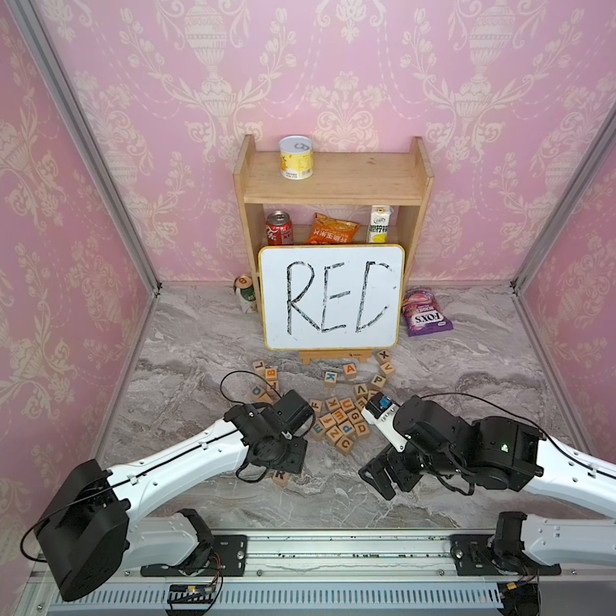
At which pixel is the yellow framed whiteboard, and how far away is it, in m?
(350, 304), 0.955 m
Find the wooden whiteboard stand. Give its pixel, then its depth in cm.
(363, 355), 100.9 cm
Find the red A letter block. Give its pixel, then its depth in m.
(348, 370), 0.994 m
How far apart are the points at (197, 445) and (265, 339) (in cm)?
49.5
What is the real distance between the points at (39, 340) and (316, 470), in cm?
64.1
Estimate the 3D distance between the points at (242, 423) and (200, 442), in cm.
7.2
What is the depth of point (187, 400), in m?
0.976
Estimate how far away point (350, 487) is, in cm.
83.9
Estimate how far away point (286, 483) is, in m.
0.838
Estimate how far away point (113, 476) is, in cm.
44.5
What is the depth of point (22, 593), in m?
0.725
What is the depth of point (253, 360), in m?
1.049
